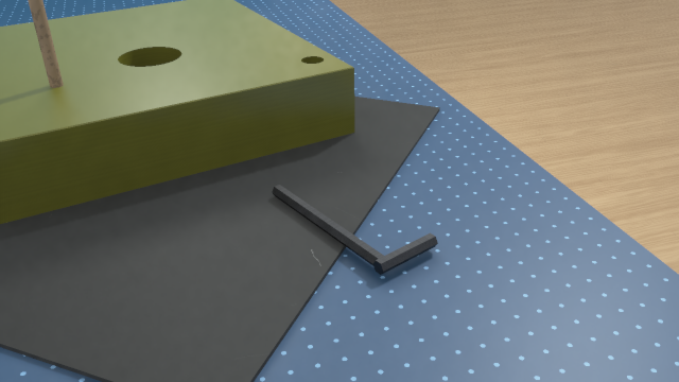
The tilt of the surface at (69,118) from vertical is 90°.
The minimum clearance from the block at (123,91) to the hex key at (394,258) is 39 mm.
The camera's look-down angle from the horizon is 30°.
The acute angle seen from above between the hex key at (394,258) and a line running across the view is 52°.
